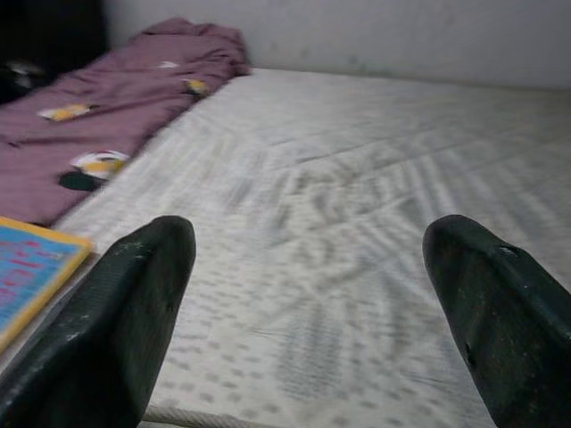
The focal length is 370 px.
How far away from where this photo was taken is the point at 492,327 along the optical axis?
7.0cm

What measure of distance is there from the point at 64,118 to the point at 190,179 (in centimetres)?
39.3

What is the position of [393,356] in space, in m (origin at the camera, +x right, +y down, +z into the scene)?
(0.098, 0.130, 0.336)

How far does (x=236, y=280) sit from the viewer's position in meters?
0.412

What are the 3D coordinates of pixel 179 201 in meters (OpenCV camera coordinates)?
(-0.166, -0.022, 0.553)

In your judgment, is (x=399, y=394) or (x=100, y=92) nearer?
(x=399, y=394)

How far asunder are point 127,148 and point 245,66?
720mm

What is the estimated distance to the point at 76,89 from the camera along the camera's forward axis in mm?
922

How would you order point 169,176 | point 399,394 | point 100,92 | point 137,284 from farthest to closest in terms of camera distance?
point 100,92
point 169,176
point 399,394
point 137,284

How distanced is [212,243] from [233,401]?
0.215 metres

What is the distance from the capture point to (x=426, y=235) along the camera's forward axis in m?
0.103

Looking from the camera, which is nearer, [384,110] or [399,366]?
[399,366]

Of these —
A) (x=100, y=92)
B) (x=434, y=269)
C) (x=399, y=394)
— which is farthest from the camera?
(x=100, y=92)

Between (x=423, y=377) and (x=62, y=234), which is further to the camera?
(x=62, y=234)

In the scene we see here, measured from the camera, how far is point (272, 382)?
1.016ft

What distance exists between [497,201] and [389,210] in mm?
197

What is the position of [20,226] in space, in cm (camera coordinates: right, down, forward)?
(-32.4, 1.2, 43.4)

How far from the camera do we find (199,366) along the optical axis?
12.61 inches

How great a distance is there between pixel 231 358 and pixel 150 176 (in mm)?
395

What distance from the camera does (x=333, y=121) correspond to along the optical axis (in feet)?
2.900

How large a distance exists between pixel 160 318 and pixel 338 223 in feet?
1.481

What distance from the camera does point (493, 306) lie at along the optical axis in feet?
0.227

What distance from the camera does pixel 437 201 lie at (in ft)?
1.904
